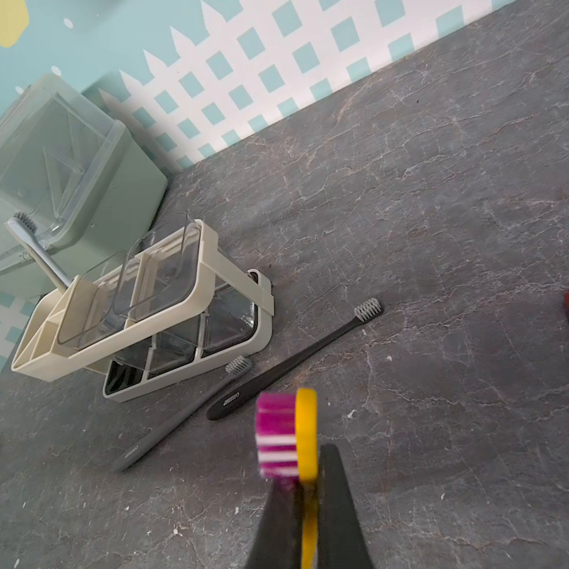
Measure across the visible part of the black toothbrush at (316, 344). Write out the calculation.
Real span ≈ 18.4 cm
Edges: (207, 417), (379, 302)
Span in pixels = sqrt((379 - 207)^2 + (417 - 302)^2) = 207 px
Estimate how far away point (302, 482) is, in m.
0.09
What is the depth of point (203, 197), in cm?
53.2
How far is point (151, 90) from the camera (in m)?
0.55
